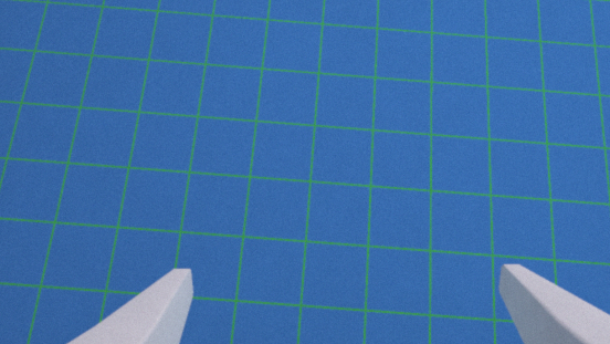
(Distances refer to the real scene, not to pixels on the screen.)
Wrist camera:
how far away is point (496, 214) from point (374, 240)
Estimated: 2.5 in.
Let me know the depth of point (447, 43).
Point (447, 43) sits about 11.8 in away.
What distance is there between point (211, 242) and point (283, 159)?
They're about 2.2 in apart.
